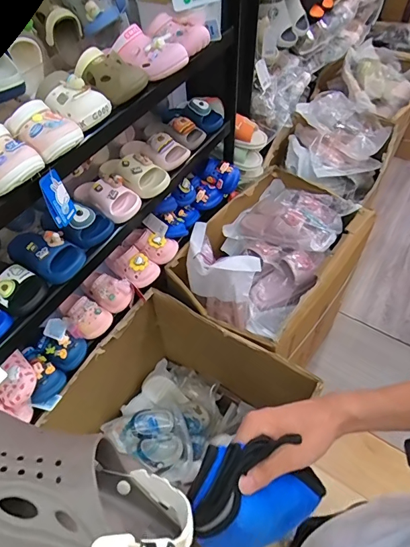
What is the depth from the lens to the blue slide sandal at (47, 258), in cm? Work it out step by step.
Opposite edges: (16, 236), (76, 273)
Real size parallel to the image plane: about 15.1 cm
Size in the image = sqrt((76 - 16)^2 + (273 - 236)^2) = 70 px
Focal length: about 380 px
Depth = focal length * real size / size in the image = 380 * 15.1 / 70 = 82.0 cm
